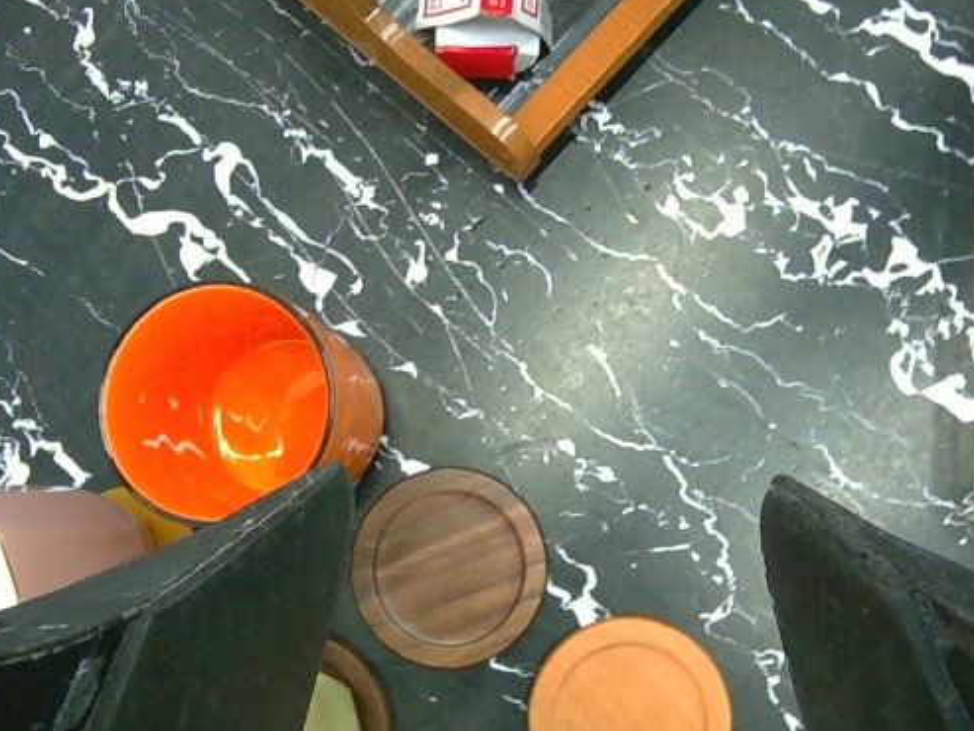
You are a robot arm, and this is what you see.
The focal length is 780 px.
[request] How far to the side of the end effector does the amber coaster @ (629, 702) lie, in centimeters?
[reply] 3.2 cm right.
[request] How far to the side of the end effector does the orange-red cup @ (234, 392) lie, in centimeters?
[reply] 14.8 cm left.
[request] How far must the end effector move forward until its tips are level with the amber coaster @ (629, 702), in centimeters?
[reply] ~3.4 cm.
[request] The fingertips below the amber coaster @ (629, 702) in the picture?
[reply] No.
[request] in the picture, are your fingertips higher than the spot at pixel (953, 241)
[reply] No.
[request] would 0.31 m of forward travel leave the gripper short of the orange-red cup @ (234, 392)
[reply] No.
